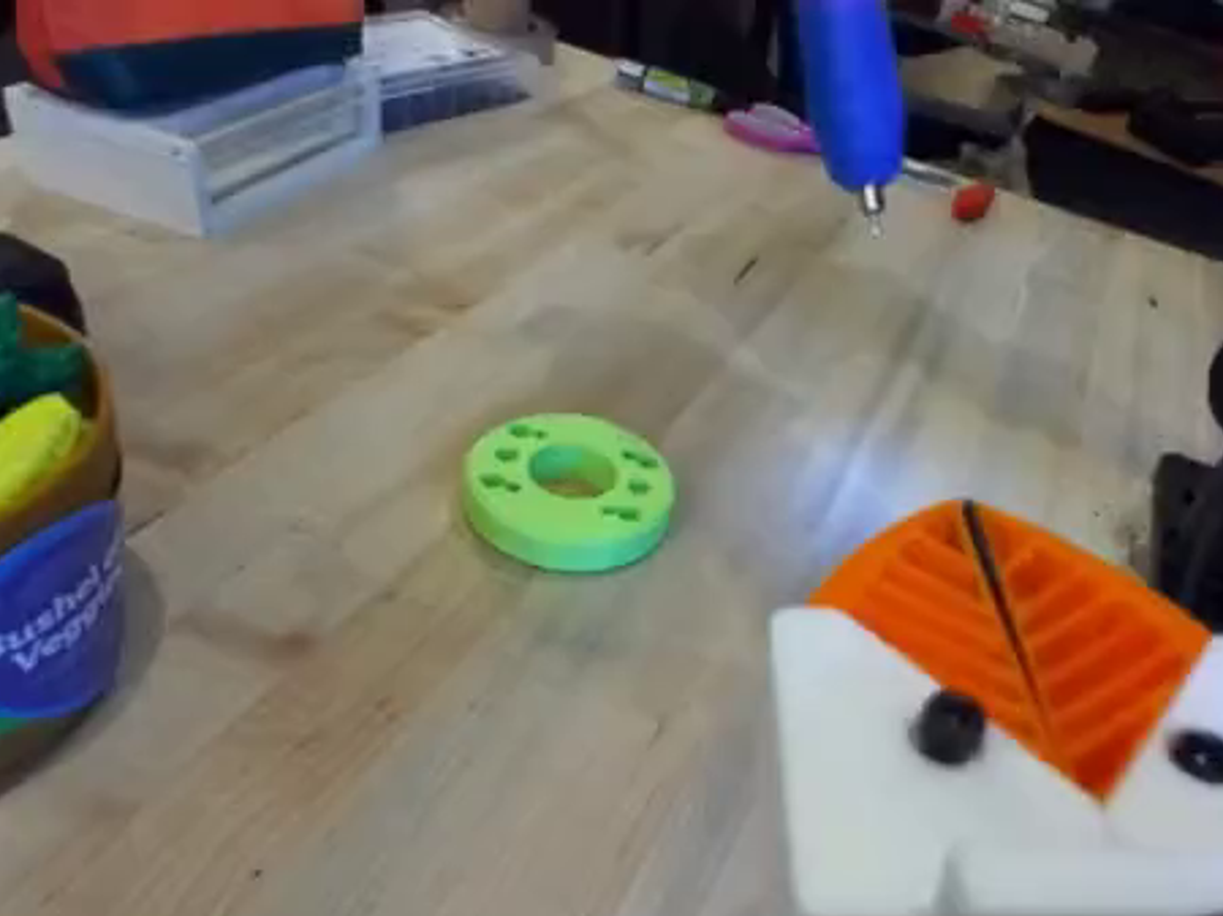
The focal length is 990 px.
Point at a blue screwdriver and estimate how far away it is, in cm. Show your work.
Position in the image: (871, 161)
Opposite edges: (812, 121), (904, 110)
Apparent span = √((904 − 812)² + (121 − 110)²) = 93 px
Actual span ≈ 4.1 cm
Distance = focal length × actual span / apparent span = 990 × 4.1 / 93 = 43.6 cm
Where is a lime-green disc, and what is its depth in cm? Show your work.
Position in the image: (566, 479)
Opposite edges: (466, 493), (672, 493)
Apparent span = 672 − 466 = 206 px
Actual span ≈ 8.5 cm
Distance = focal length × actual span / apparent span = 990 × 8.5 / 206 = 40.8 cm
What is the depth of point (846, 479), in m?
0.491
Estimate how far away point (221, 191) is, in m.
0.551
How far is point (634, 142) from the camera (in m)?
0.800
